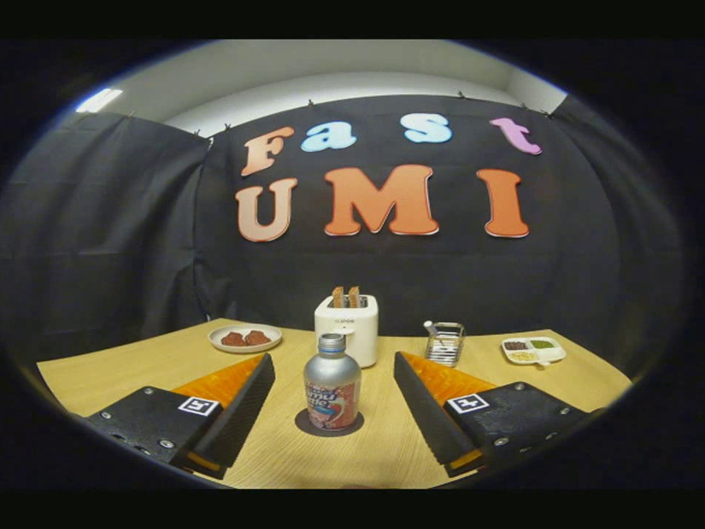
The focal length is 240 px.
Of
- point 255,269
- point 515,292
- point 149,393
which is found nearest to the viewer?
point 149,393

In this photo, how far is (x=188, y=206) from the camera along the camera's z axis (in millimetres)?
928

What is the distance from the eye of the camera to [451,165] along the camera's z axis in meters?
0.731

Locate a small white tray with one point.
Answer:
[533,351]

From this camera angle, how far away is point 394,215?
0.794 meters

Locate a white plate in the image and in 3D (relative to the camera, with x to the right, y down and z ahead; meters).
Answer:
[244,338], at (-0.312, 0.248, 0.623)

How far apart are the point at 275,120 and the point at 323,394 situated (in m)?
1.201

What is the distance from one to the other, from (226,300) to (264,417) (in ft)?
2.750

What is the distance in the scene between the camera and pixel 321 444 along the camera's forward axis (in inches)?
9.11

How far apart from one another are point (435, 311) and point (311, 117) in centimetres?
102.3

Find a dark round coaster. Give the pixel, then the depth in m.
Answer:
(306, 427), 0.268 m

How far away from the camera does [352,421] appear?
274 mm

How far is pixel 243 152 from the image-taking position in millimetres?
950

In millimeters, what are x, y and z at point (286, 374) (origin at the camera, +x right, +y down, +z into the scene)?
(-136, 269, 450)

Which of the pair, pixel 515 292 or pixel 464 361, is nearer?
pixel 464 361

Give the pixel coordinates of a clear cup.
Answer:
(443, 344)

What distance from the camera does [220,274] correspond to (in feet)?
3.222

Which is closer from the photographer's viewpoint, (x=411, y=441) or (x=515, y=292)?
(x=411, y=441)

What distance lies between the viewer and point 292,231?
900 millimetres

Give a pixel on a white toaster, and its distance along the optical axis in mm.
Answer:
(352, 324), 472 mm

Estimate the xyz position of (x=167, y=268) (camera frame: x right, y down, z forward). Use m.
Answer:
(-0.781, 0.010, 0.800)

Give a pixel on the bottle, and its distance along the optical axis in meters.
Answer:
[331, 384], 0.246 meters

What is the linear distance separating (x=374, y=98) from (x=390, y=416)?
1.174 metres
